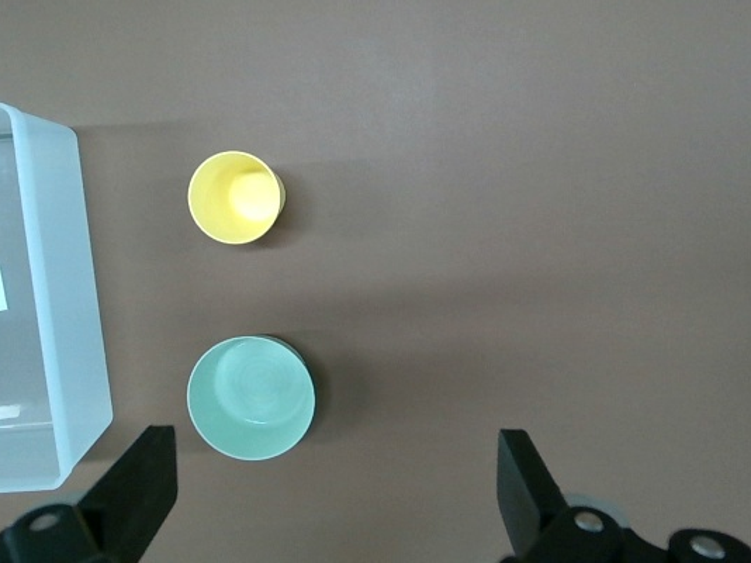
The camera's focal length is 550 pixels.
The real-world width of the mint-green bowl is close to 122 mm.
